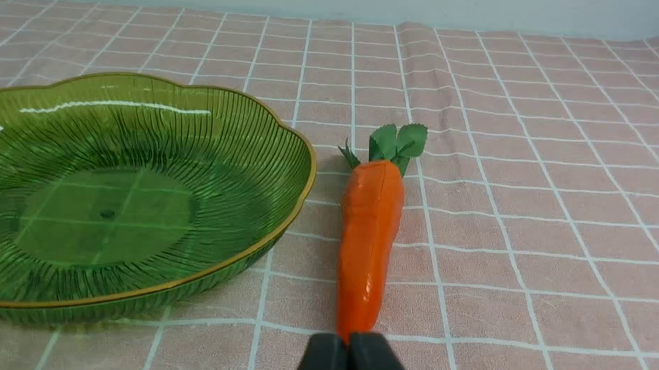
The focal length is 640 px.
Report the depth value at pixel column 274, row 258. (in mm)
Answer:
around 353 mm
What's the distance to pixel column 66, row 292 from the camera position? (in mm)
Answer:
around 320 mm
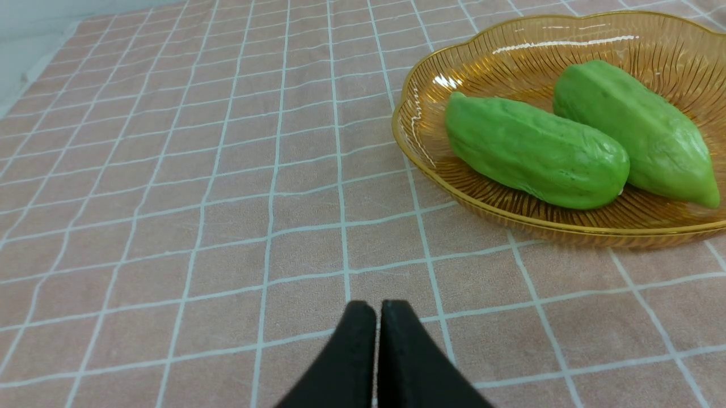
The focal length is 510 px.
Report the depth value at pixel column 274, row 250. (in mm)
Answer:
around 314 mm
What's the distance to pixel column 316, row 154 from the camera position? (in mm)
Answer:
around 382 mm
